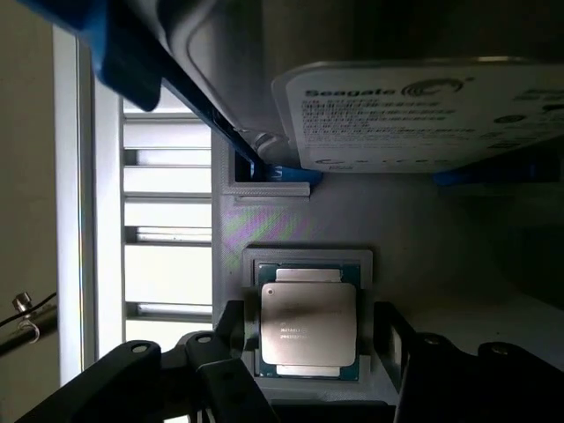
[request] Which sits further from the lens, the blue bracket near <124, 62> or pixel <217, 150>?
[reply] pixel <217, 150>
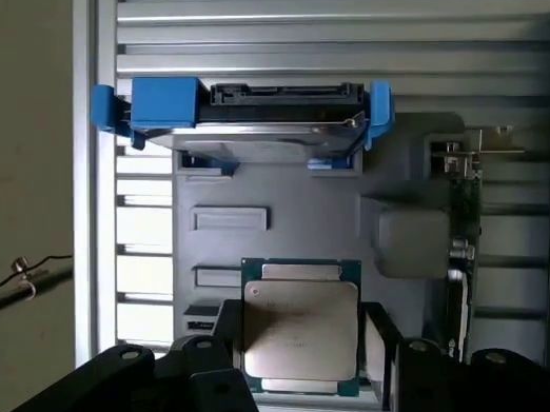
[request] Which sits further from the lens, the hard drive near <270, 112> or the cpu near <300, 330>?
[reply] the hard drive
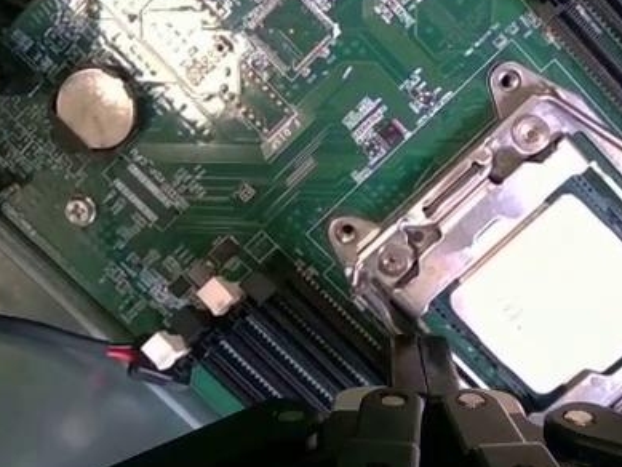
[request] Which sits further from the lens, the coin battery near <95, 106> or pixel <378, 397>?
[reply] the coin battery near <95, 106>
